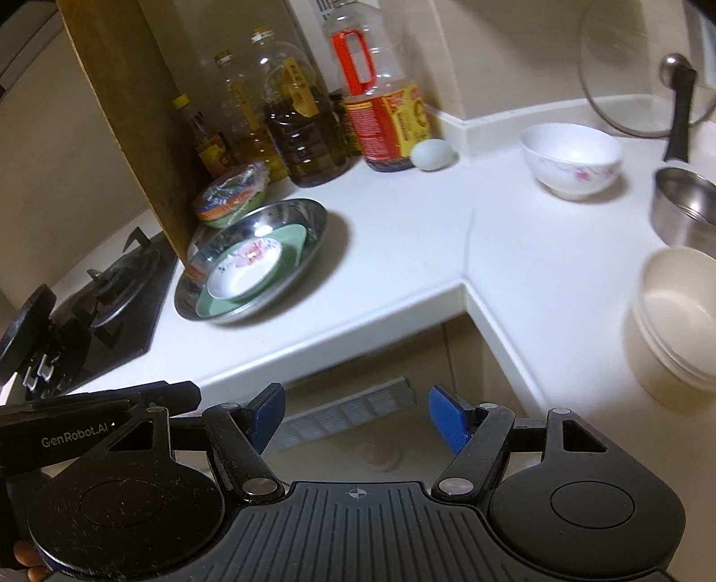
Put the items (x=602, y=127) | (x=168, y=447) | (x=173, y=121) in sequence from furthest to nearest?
(x=173, y=121), (x=602, y=127), (x=168, y=447)

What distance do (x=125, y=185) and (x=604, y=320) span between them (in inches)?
37.78

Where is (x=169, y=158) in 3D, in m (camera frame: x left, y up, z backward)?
(0.323, 0.264, -0.473)

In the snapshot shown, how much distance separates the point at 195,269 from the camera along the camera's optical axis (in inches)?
16.24

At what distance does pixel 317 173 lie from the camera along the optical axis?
513 mm

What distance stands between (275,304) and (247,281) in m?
0.071

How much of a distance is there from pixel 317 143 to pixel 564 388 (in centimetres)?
47.5

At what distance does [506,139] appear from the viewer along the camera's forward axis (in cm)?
40.2

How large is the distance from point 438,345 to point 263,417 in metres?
0.292

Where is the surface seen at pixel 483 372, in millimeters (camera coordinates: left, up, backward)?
(-173, -83, -428)

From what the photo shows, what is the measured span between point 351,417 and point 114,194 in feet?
2.627

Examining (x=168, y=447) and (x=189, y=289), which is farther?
(x=189, y=289)

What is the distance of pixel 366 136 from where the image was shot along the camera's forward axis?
43.7 cm

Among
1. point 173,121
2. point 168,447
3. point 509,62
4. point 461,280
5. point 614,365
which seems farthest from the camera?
point 173,121

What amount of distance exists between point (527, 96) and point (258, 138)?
47.1cm

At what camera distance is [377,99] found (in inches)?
14.97

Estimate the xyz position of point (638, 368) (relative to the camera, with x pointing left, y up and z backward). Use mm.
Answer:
(-201, -41, -173)

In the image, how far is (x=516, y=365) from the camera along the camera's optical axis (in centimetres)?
21.5

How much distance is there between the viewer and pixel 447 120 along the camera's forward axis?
42.2 centimetres

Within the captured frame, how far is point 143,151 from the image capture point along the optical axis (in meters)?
0.392

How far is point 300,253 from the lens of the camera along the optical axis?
0.379 m

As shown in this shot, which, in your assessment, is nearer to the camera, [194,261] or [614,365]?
[614,365]

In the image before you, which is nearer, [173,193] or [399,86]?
[399,86]
